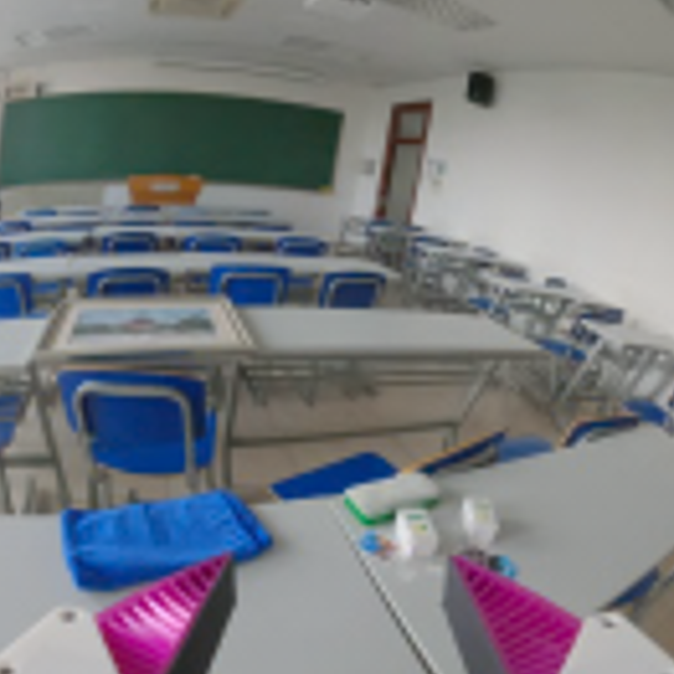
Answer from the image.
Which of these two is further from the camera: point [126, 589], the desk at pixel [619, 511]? desk at pixel [619, 511]
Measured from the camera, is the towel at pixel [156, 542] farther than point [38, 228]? no
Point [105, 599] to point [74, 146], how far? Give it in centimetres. 699.4
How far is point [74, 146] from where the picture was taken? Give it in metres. 5.447
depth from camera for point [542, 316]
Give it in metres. 3.826
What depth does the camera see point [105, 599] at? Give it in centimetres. 44.1
